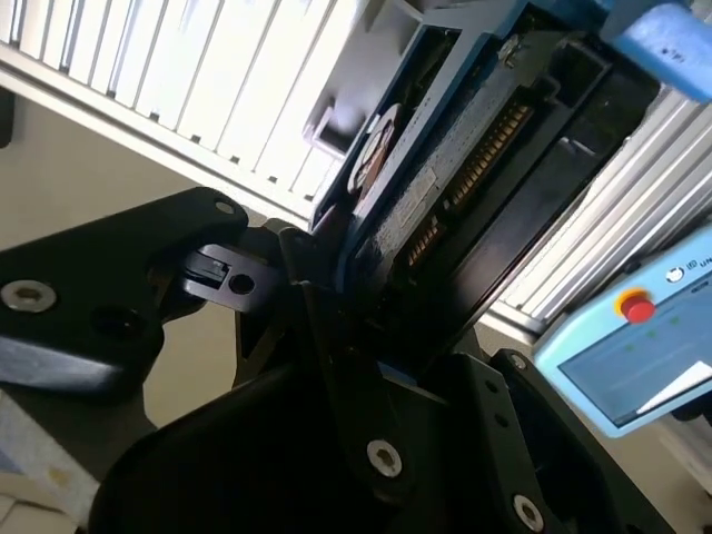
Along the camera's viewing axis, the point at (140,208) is nine centimetres out.
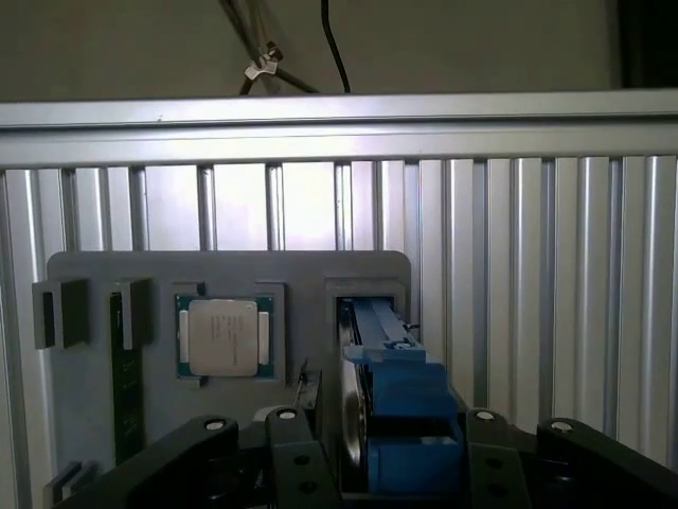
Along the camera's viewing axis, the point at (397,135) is twenty-four centimetres out.
